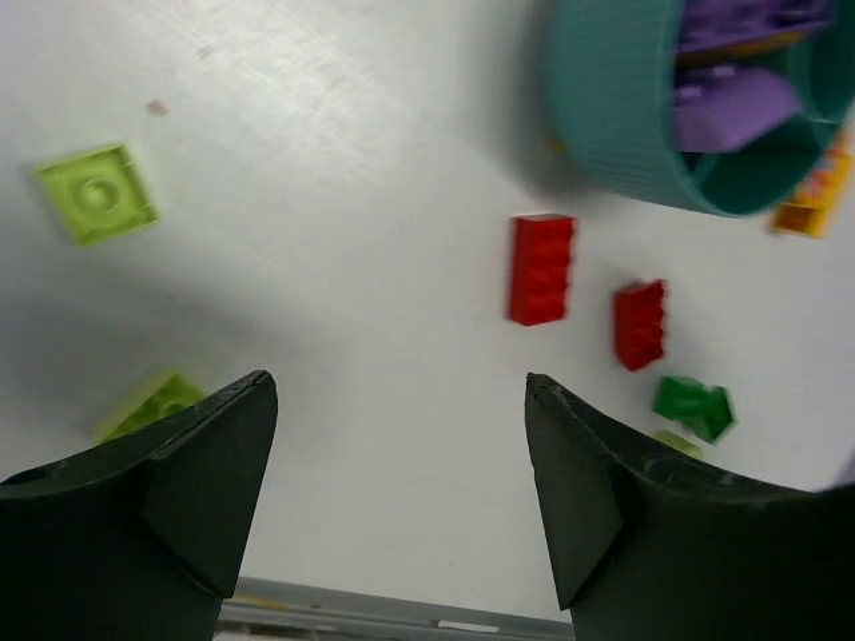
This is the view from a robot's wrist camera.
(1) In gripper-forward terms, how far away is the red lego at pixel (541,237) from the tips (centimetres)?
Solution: Roughly 14.7 centimetres ahead of the tips.
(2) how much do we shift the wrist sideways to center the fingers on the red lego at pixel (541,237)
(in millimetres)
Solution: About 75 millimetres right.
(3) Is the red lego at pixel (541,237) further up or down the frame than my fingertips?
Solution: In the frame, the red lego at pixel (541,237) appears further up.
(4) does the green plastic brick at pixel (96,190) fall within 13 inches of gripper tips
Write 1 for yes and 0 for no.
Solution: 1
